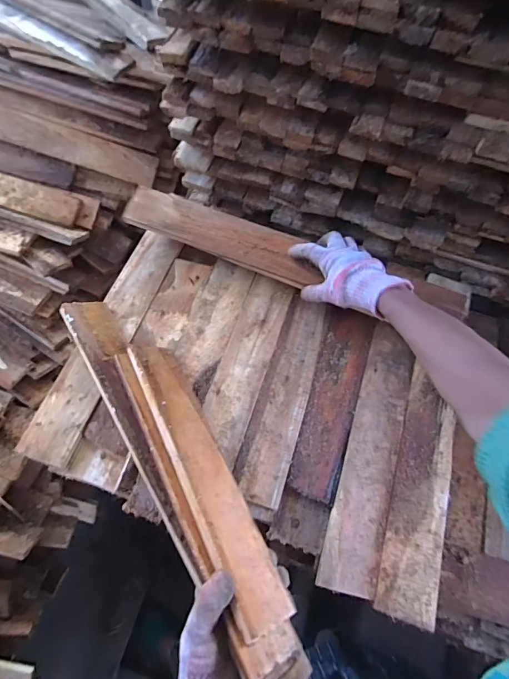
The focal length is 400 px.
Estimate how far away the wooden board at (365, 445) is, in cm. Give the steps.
Opposite edges: (394, 333), (342, 594)
True span ≈ 37.4 cm
Span in pixels = √((394 − 342)² + (594 − 333)²) = 266 px
Depth = focal length × true span / span in pixels = 400 × 37.4 / 266 = 56.2 cm
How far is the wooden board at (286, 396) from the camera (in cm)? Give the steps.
Opposite edges: (308, 303), (252, 504)
True span ≈ 30.7 cm
Span in pixels = √((308 − 252)² + (504 − 303)²) = 209 px
Depth = focal length × true span / span in pixels = 400 × 30.7 / 209 = 58.8 cm
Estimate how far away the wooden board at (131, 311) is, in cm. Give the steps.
Opposite edges: (158, 233), (39, 461)
True span ≈ 39.9 cm
Span in pixels = √((158 − 39)² + (461 − 233)²) = 257 px
Depth = focal length × true span / span in pixels = 400 × 39.9 / 257 = 62.1 cm
